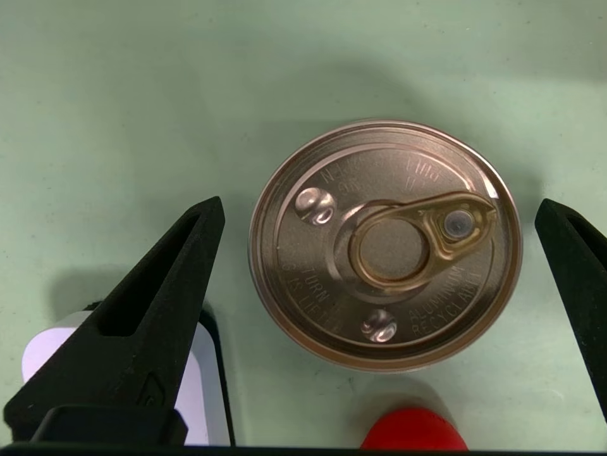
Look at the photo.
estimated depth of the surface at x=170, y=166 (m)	0.139
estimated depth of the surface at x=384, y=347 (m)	0.109
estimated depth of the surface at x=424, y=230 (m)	0.097
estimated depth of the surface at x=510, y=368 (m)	0.144
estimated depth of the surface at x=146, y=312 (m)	0.079
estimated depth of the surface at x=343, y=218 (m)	0.100
